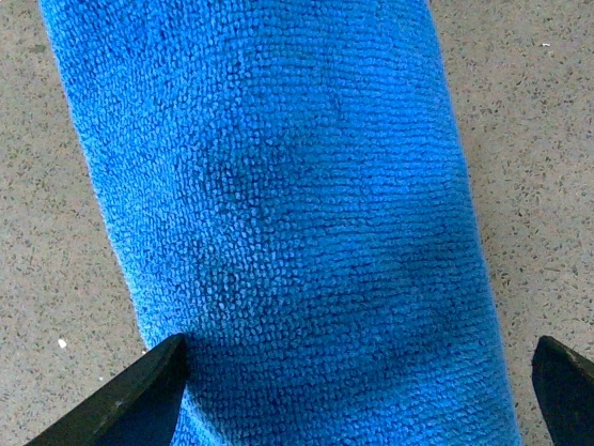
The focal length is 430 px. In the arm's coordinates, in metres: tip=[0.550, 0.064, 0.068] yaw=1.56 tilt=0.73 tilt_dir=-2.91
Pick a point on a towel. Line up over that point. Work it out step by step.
Towel: pixel (296, 214)
Spot straight below the gripper: (353, 352)
Offset right in the image ≈ -0.010 m
Offset up in the image ≈ 0.029 m
Image right, in the arm's axes = (cos(yaw), sin(yaw)) = (cos(1.56), sin(1.56)) = (0.011, 1.000)
Image up, in the arm's axes = (-sin(yaw), cos(yaw)) = (-1.000, 0.011)
Move = offset right × image right + offset up × image up = -0.010 × (0.011, 1.000) + 0.029 × (-1.000, 0.011) = (-0.029, -0.010) m
Target = tip + move = (0.550, 0.064) + (-0.029, -0.010) = (0.521, 0.054) m
Distance to move = √((-0.029)² + (-0.010)²) = 0.031 m
Lined up to begin with (within 0.02 m)? 0.031 ≥ 0.02, so no
